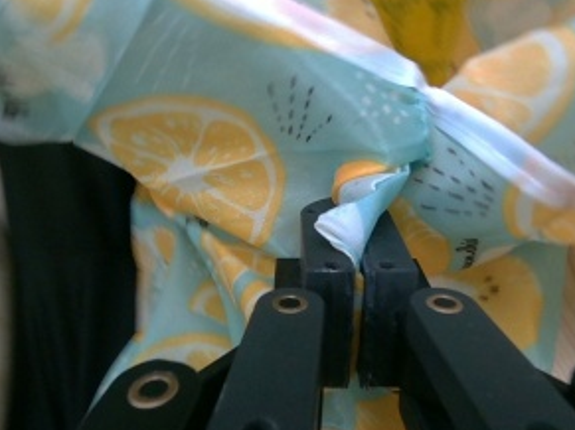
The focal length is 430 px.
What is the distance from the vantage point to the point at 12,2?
0.401ft

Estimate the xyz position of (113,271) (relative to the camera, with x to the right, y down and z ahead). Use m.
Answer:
(-0.099, 0.032, 0.250)

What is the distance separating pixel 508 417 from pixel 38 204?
0.278 metres

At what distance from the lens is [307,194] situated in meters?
0.109

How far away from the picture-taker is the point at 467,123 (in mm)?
88

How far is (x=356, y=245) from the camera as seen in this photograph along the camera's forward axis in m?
0.083

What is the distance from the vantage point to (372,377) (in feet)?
0.262

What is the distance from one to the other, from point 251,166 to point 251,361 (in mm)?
64

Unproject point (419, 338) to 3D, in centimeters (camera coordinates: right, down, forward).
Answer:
(2.0, 1.8, 6.3)

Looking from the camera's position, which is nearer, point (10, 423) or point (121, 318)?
point (10, 423)

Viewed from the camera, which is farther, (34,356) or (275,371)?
(34,356)

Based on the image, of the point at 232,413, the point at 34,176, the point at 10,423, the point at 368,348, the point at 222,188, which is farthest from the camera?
the point at 34,176

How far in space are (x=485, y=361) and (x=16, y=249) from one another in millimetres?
260

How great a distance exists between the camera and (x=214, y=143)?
113mm

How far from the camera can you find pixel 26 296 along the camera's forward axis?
0.232 meters

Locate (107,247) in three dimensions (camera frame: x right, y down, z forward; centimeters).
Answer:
(-10.6, 1.9, 25.7)

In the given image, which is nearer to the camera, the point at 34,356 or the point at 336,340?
the point at 336,340

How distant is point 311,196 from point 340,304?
0.037 meters

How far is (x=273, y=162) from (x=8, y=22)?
8.9 cm

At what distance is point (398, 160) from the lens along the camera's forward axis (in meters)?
0.093

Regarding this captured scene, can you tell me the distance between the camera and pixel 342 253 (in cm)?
8.2

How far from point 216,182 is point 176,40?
4.0cm

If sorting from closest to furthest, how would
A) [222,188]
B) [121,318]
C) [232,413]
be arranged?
[232,413], [222,188], [121,318]
